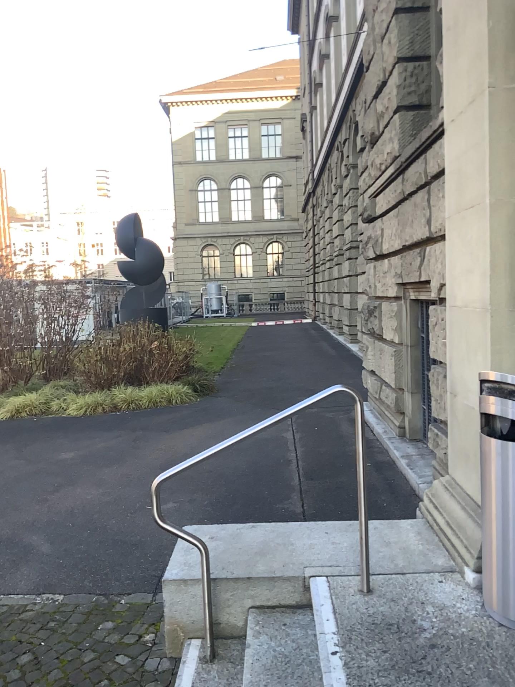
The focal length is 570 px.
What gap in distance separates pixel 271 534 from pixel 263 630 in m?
0.66

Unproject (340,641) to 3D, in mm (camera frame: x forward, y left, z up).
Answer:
(2299, -341, -1234)

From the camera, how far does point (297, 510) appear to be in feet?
15.2

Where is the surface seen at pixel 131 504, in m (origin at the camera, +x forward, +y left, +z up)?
(4.89, 1.07, -1.45)

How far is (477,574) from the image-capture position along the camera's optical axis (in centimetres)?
266

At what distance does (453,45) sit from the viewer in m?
3.14

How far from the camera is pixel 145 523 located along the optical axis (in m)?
4.50

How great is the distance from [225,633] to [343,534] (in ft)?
2.70

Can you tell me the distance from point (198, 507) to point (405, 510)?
67.9 inches

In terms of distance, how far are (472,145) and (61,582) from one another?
350 centimetres

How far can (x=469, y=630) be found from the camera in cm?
227

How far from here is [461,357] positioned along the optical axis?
301cm

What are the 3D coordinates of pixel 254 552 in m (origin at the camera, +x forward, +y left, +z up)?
(3.00, 0.01, -1.14)

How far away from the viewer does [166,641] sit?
2938 millimetres

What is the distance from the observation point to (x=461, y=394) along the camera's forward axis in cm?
300

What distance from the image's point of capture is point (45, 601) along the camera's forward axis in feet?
11.2

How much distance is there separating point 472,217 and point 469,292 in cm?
38
